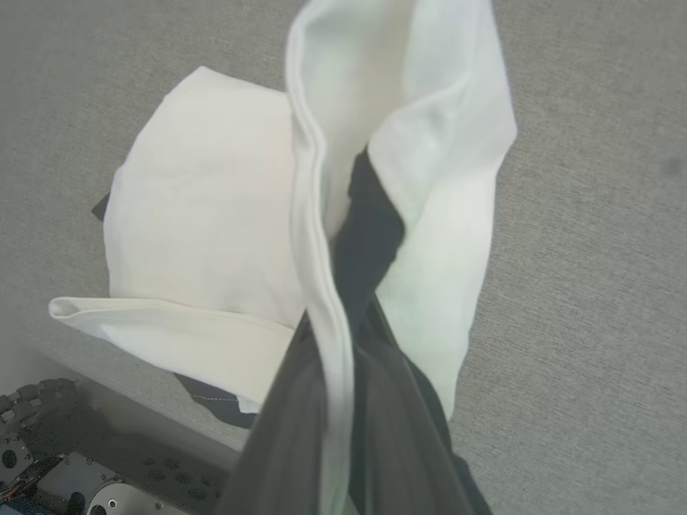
> From where this photo was taken, how far away is the white cloth at (201, 215)? Reply in plain English.
Around 199 millimetres.
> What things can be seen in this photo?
White and black fabric, dark gripper fingers, a gray surface, metal parts with holes
> Say the depth of point (187, 188). Reply in plain English.
I'd estimate 201 millimetres.
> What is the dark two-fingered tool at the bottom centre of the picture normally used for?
Gripping and picking things up
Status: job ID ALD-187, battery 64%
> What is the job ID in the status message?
The job ID is ALD-187.
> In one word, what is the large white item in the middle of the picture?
Cloth
> What distance separates point (595, 66) from the camera? Reply in plain English.
The depth is 209 millimetres.
